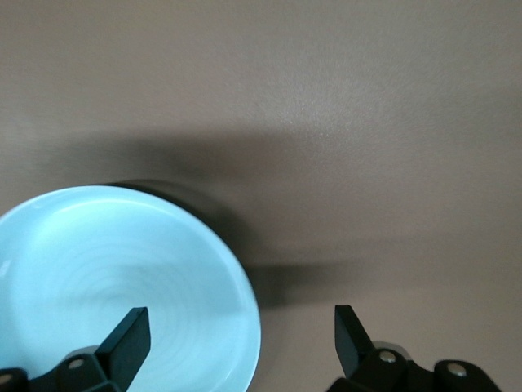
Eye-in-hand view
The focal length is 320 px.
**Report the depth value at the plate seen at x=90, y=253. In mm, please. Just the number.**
201

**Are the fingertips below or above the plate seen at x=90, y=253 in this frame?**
below

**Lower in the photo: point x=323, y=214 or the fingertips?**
the fingertips

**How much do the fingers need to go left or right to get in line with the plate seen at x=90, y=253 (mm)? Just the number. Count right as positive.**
-100

